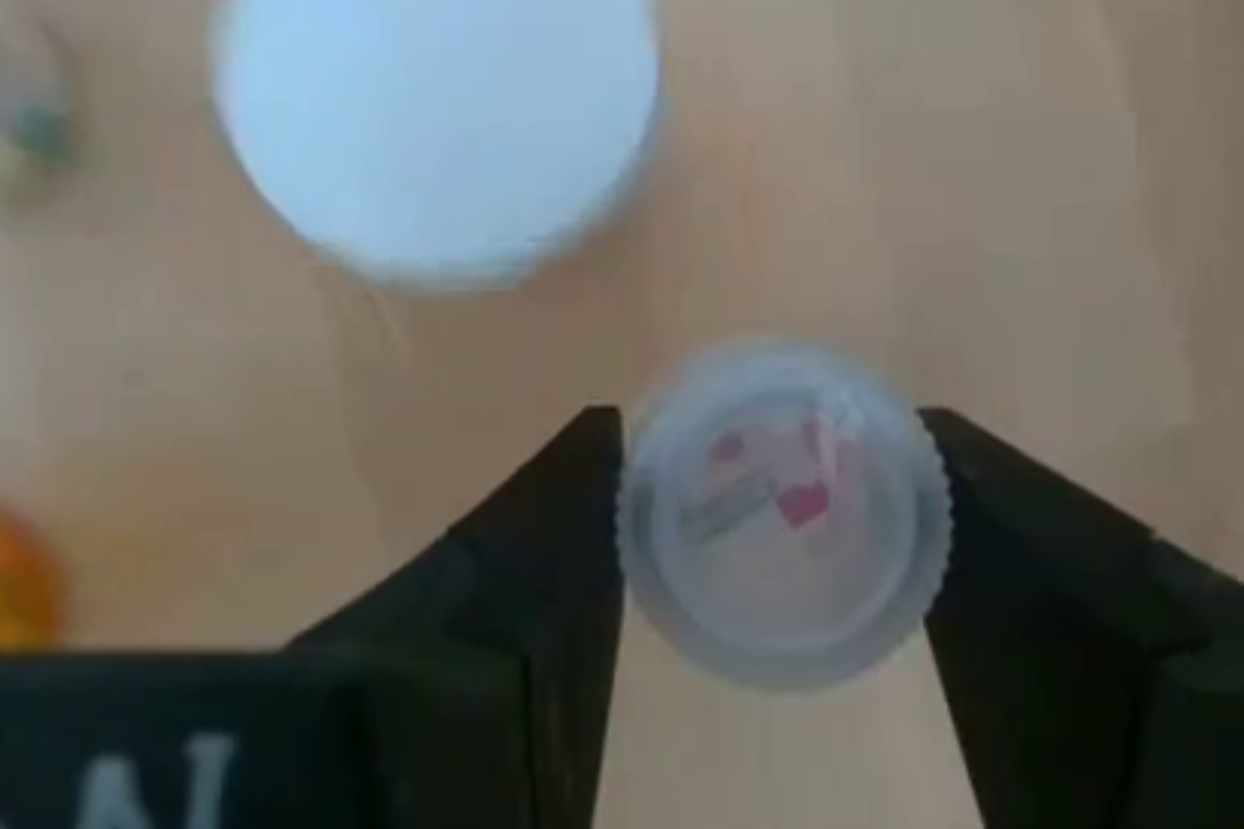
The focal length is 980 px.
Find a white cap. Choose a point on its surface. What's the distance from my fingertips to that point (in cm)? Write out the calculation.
Where the fingertips would meet: pixel (769, 469), depth ≈ 10.9 cm
White cap: pixel (785, 488), depth ≈ 8.7 cm
Forward = object depth − fingertip depth = 8.7 − 10.9 = -2.2 cm
Right of the fingertips ≈ -0.1 cm
Down from the fingertips ≈ -0.2 cm
Distance = √(forward² + right² + down²) = √((-2.2)² + (-0.1)² + (-0.2)²) = 2.2 cm
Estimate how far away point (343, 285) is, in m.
0.161
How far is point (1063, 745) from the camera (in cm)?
7.0
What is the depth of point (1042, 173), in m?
0.168
